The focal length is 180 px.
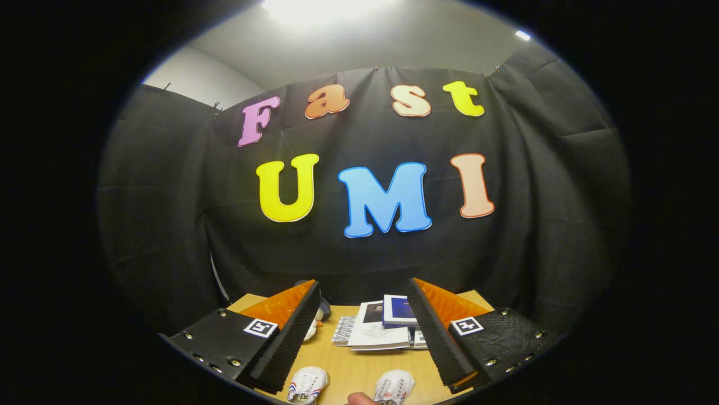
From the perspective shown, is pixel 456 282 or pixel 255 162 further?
pixel 255 162

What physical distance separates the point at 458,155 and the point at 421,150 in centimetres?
16.3

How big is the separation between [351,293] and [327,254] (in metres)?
0.238

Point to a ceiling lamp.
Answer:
[326,8]

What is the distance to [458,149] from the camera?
0.680 meters

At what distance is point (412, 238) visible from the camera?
70.0 cm

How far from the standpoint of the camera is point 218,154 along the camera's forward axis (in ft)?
2.803

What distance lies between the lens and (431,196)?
68.8 centimetres

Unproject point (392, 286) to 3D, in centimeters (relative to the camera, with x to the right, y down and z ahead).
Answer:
(12.1, 37.6, 72.1)

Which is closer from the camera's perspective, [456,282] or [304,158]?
[456,282]

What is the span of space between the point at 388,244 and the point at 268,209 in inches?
22.82

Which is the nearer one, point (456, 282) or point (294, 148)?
point (456, 282)

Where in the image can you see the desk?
(354, 365)

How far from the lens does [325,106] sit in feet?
2.558

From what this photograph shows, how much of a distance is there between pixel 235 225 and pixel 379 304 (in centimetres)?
85.5

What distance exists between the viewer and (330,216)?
2.481 ft

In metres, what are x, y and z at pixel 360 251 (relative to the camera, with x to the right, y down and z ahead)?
(-0.018, 0.194, 0.740)

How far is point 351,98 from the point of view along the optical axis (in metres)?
0.756

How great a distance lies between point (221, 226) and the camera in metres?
0.849
